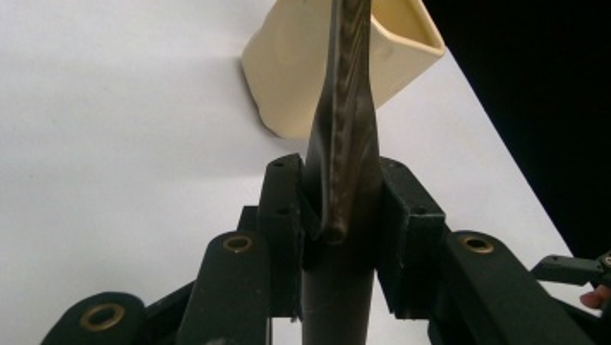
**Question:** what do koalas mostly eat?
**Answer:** eucalyptus leaves

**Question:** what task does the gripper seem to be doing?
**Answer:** It's holding a long dark brown object near a cream container, possibly to put it in or take it out.

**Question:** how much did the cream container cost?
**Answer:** Can't tell its price from the photo.

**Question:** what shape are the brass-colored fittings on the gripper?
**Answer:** round rings

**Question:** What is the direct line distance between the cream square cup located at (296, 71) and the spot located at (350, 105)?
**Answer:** About 16 cm

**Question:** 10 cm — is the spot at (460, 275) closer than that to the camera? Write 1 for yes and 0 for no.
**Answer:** 1

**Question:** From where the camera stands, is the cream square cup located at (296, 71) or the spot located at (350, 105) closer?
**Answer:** The spot located at (350, 105)

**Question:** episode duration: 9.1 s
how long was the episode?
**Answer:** The episode lasted 9.1 s.

